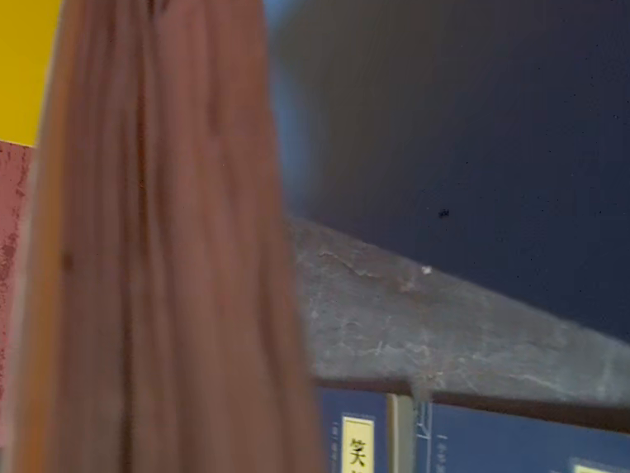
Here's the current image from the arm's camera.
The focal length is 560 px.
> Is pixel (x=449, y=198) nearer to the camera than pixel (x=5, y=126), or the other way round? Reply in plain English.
Pixel (x=449, y=198), I think.
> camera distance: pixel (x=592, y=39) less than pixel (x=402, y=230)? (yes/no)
Yes.
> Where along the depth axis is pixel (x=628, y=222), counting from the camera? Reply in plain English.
Pixel (x=628, y=222) sits about 4.8 inches away.
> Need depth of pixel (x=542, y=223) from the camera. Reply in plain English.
Pixel (x=542, y=223) sits about 5.2 inches away.
